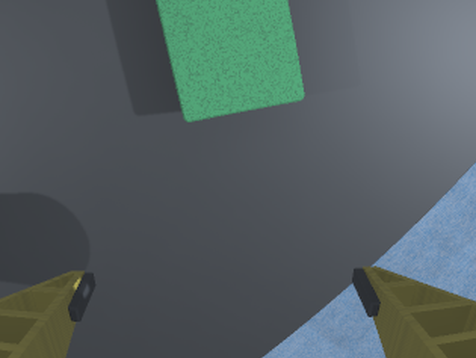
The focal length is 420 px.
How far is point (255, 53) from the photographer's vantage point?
20.1 centimetres

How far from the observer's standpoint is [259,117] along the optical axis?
0.244 m

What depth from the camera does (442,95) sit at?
24.1 centimetres

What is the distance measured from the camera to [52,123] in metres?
0.241

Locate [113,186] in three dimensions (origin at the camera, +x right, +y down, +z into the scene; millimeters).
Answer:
(-78, 5, 257)

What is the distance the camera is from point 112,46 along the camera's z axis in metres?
0.226

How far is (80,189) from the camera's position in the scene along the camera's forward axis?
0.845 feet

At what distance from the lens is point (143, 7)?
0.219m

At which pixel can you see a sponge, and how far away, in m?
(225, 17), 0.194 m

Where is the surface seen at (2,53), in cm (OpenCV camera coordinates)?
(-14.4, -7.8, 22.4)

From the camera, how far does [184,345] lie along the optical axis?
306 millimetres
